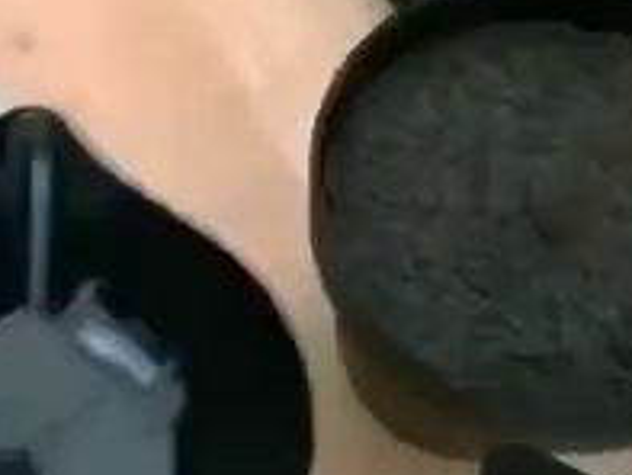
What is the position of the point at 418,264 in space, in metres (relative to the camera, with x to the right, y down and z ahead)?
(0.021, 0.006, 0.234)

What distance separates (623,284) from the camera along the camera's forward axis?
0.240 meters

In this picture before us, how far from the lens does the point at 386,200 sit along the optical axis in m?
0.242

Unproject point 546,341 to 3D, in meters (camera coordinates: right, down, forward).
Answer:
(0.047, 0.022, 0.229)

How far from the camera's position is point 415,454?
0.304 meters

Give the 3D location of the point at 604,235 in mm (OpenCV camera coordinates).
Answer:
(63, 0, 245)

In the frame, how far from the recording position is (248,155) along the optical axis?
0.343 meters

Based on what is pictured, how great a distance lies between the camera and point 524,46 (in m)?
0.267

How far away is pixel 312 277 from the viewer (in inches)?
12.83

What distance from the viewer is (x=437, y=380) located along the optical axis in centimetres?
22.2

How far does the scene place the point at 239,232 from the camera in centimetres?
33.0

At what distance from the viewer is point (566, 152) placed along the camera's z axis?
253mm

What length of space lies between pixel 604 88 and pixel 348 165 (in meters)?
0.066
